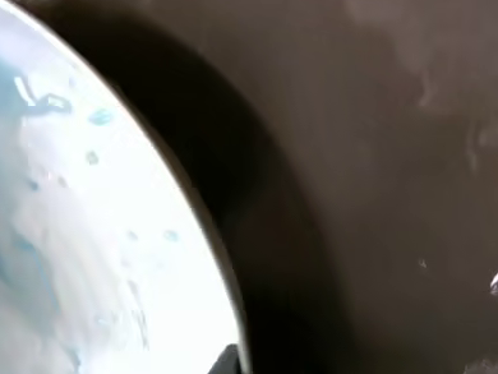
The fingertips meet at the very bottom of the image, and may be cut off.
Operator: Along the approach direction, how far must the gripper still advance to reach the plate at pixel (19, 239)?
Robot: 2.4cm.
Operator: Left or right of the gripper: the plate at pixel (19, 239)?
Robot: Left.
